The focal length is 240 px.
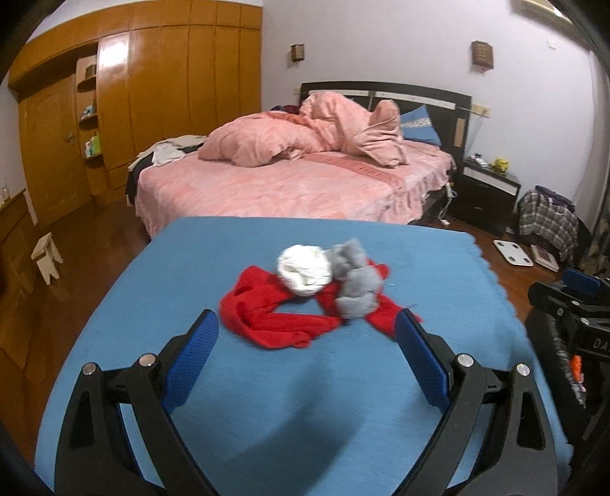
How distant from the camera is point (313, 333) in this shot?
20.8 centimetres

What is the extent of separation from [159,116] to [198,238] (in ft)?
9.05

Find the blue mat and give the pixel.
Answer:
[236, 267]

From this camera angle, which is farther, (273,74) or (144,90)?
(273,74)

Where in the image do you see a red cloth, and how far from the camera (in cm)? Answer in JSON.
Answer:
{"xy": [250, 306], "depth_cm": 20.6}

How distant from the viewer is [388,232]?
378mm

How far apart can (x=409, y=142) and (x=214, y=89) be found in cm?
252.4

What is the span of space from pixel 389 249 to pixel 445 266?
0.09 meters

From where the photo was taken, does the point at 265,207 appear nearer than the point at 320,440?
No

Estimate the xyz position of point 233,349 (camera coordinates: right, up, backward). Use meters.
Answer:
(-0.069, -0.093, -0.201)

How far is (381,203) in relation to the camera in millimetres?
745

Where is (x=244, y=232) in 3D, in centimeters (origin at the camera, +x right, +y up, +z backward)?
(-10.3, 2.9, -37.7)

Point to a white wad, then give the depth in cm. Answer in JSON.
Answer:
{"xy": [304, 270], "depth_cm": 22.8}

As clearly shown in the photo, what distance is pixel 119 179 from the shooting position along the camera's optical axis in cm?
198.4

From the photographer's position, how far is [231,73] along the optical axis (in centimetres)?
241.2

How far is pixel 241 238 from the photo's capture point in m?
0.36

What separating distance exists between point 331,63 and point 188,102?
177.5 centimetres

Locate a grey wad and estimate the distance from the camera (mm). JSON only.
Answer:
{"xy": [356, 282], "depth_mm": 213}

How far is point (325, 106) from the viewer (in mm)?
1098

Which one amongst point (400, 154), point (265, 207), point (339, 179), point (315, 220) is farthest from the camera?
point (400, 154)

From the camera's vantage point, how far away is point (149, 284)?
0.27 meters
